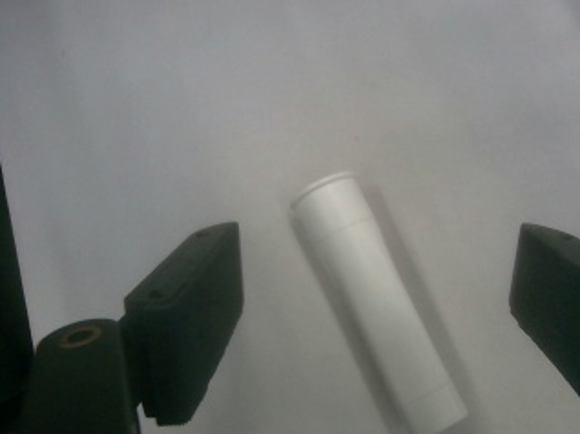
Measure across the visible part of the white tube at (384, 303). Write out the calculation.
Physical size ≈ 1.8 cm
Edges: (356, 316), (406, 293)
Size in pixels = sqrt((406 - 356)^2 + (316 - 293)^2) = 55 px
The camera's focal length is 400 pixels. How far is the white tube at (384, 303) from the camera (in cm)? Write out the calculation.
Distance = focal length * physical size / size in pixels = 400 * 1.8 / 55 = 13.1 cm
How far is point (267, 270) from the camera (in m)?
0.152
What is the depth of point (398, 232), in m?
0.155
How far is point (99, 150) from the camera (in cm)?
16.4
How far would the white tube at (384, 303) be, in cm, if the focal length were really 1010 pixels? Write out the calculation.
Distance = focal length * physical size / size in pixels = 1010 * 1.8 / 55 = 33.1 cm
